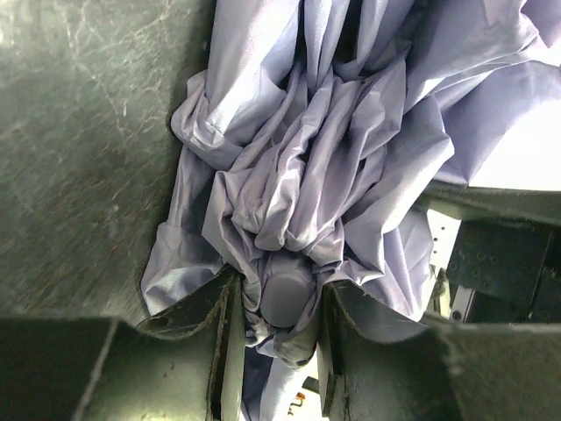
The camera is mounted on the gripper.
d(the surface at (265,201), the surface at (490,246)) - 153 mm
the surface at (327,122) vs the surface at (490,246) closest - the surface at (327,122)
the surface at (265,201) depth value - 106 mm
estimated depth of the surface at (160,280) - 122 mm
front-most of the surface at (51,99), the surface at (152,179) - the surface at (51,99)
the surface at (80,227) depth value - 87 mm
